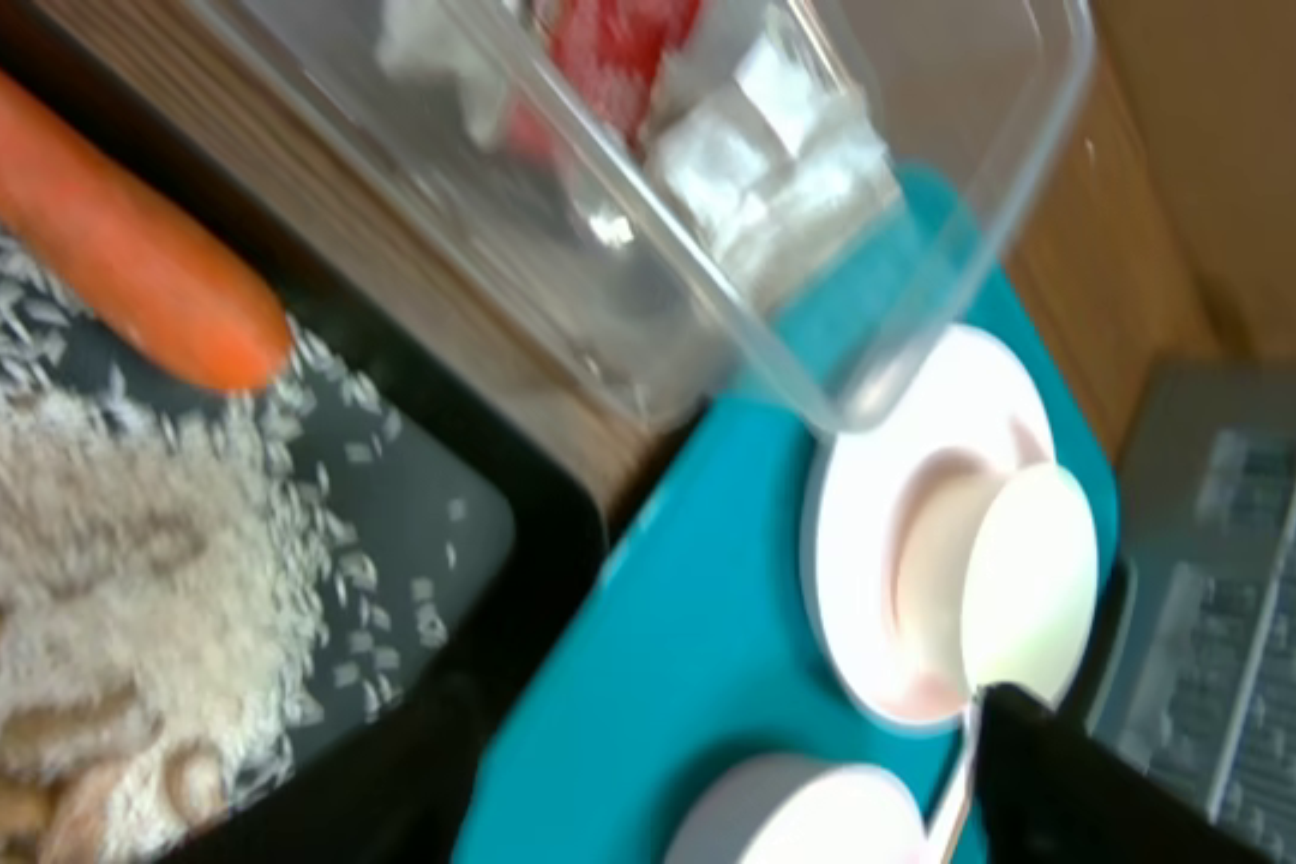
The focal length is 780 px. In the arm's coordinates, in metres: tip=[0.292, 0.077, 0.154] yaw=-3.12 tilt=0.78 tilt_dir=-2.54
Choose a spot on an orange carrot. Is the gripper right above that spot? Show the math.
Orange carrot: at (164, 284)
Going straight down, the gripper lands at: (364, 523)
Error right in the image ≈ -0.047 m
Error up in the image ≈ 0.060 m
Image right, in the arm's axes = (cos(yaw), sin(yaw)) = (cos(-3.12), sin(-3.12)) = (-1.000, -0.022)
Image up, in the arm's axes = (-sin(yaw), cos(yaw)) = (0.022, -1.000)
Move = error right × image right + error up × image up = -0.047 × (-1.000, -0.022) + 0.060 × (0.022, -1.000) = (0.048, -0.059) m
Target = tip + move = (0.292, 0.077) + (0.048, -0.059) = (0.340, 0.018) m
Distance to move = √(0.048² + (-0.059)²) = 0.076 m
Lined up (within 0.02 m)? 0.076 ≥ 0.02, so no
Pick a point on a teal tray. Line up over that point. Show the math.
Teal tray: at (682, 685)
Going straight down, the gripper lands at: (364, 523)
Error right in the image ≈ 0.111 m
Error up in the image ≈ -0.073 m
Image right, in the arm's axes = (cos(yaw), sin(yaw)) = (cos(-3.12), sin(-3.12)) = (-1.000, -0.022)
Image up, in the arm's axes = (-sin(yaw), cos(yaw)) = (0.022, -1.000)
Move = error right × image right + error up × image up = 0.111 × (-1.000, -0.022) + (-0.073) × (0.022, -1.000) = (-0.113, 0.071) m
Target = tip + move = (0.292, 0.077) + (-0.113, 0.071) = (0.179, 0.148) m
Distance to move = √((-0.113)² + 0.071²) = 0.133 m
Lined up before the move (within 0.02 m)? 0.133 ≥ 0.02, so no
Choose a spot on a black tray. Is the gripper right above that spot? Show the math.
Black tray: at (373, 802)
Going straight down, the gripper lands at: (364, 523)
Error right in the image ≈ -0.039 m
Error up in the image ≈ -0.001 m
Image right, in the arm's axes = (cos(yaw), sin(yaw)) = (cos(-3.12), sin(-3.12)) = (-1.000, -0.022)
Image up, in the arm's axes = (-sin(yaw), cos(yaw)) = (0.022, -1.000)
Move = error right × image right + error up × image up = -0.039 × (-1.000, -0.022) + (-0.001) × (0.022, -1.000) = (0.039, 0.002) m
Target = tip + move = (0.292, 0.077) + (0.039, 0.002) = (0.331, 0.079) m
Distance to move = √(0.039² + 0.002²) = 0.039 m
Lined up (within 0.02 m)? 0.039 ≥ 0.02, so no
